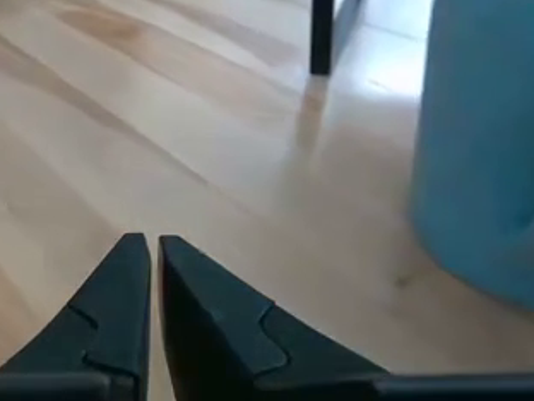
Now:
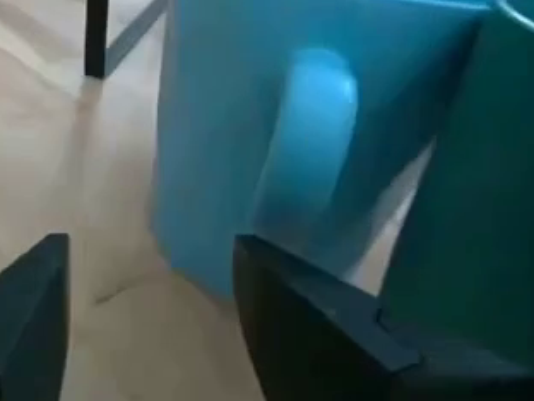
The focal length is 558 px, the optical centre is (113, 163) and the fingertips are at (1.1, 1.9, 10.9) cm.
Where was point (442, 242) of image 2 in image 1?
out of view
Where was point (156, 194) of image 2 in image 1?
[419, 192]
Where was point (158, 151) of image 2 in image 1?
[419, 155]
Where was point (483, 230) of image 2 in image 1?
out of view
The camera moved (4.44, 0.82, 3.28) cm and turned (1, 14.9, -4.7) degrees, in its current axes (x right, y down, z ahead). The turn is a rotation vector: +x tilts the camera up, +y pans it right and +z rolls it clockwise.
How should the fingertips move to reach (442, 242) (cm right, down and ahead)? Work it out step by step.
Same point in image 1: out of view, so can't triangulate
Depth by eye ≈ 11.0 cm
Right of the camera = (x − centre x) × depth ÷ focal length = (442 − 113) × 11.0 ÷ 558 = 6.5 cm
Down from the camera = (y − centre y) × depth ÷ focal length = (242 − 163) × 11.0 ÷ 558 = 1.6 cm
From the fingertips = (right, down, depth) − fingertips = (6.5, 1.6, 11.0) − (1.1, 1.9, 10.9) = (5.4, -0.3, 0.1) cm
Is that point where the fingertips would close? no
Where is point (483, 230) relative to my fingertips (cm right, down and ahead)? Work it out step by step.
Same point in image 1: out of view, so can't triangulate
Depth by eye ≈ 10.0 cm
Right of the camera = (x − centre x) × depth ÷ focal length = (483 − 113) × 10.0 ÷ 558 = 6.6 cm
Down from the camera = (y − centre y) × depth ÷ focal length = (230 − 163) × 10.0 ÷ 558 = 1.2 cm
From the fingertips = (right, down, depth) − fingertips = (6.6, 1.2, 10.0) − (1.1, 1.9, 10.9) = (5.5, -0.7, -0.9) cm
Is that point where the fingertips would close? no
